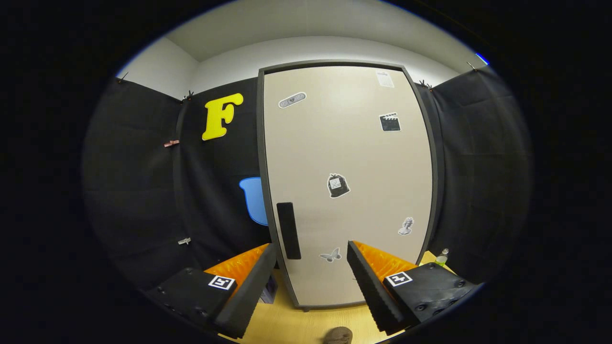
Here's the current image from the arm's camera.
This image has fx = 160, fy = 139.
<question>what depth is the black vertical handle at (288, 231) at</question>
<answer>It's 27.7 cm away.</answer>
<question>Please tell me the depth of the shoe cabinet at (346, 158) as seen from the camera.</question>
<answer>About 25.6 cm from the camera.</answer>
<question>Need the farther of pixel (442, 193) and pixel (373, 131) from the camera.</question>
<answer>Pixel (442, 193) sits farther back.</answer>
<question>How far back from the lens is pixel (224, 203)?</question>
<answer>About 72.9 cm from the camera.</answer>
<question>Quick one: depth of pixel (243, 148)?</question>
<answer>About 72.3 cm.</answer>
